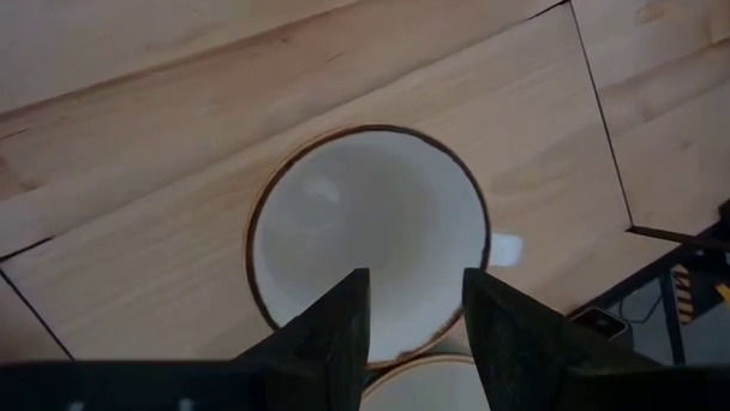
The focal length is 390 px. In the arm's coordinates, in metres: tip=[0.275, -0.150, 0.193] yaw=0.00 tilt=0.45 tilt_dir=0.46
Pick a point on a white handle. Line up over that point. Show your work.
White handle: pixel (507, 244)
Where the gripper would land: (293, 207)
Gap right in the picture ≈ 0.158 m
Gap up in the picture ≈ -0.032 m
Picture right, in the arm's axes = (cos(yaw), sin(yaw)) = (cos(0.00), sin(0.00)) = (1.000, 0.000)
Picture up, in the arm's axes = (-sin(yaw), cos(yaw)) = (0.000, 1.000)
Move = gap right × picture right + gap up × picture up = 0.158 × (1.000, 0.000) + (-0.032) × (0.000, 1.000) = (0.158, -0.032) m
Target = tip + move = (0.275, -0.150) + (0.158, -0.032) = (0.433, -0.182) m
Distance to move = √(0.158² + (-0.032)²) = 0.161 m
Lined up before moving (within 0.02 m)? 0.161 ≥ 0.02, so no
